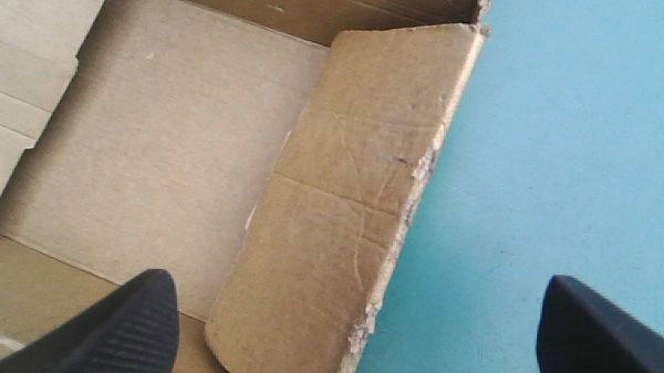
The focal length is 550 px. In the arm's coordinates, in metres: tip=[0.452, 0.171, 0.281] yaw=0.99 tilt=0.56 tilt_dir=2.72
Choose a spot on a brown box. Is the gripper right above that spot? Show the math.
Brown box: at (241, 137)
Where the gripper would land: (387, 287)
Offset right in the image ≈ -0.086 m
Offset up in the image ≈ 0.086 m
Image right, in the arm's axes = (cos(yaw), sin(yaw)) = (cos(0.99), sin(0.99)) = (0.549, 0.836)
Image up, in the arm's axes = (-sin(yaw), cos(yaw)) = (-0.836, 0.549)
Move = offset right * image right + offset up * image up = -0.086 * (0.549, 0.836) + 0.086 * (-0.836, 0.549) = (-0.119, -0.025) m
Goal = tip + move = (0.452, 0.171) + (-0.119, -0.025) = (0.333, 0.146) m
Distance to move = sqrt((-0.119)^2 + (-0.025)^2) = 0.122 m
Lined up (within 0.02 m)? 0.122 >= 0.02, so no
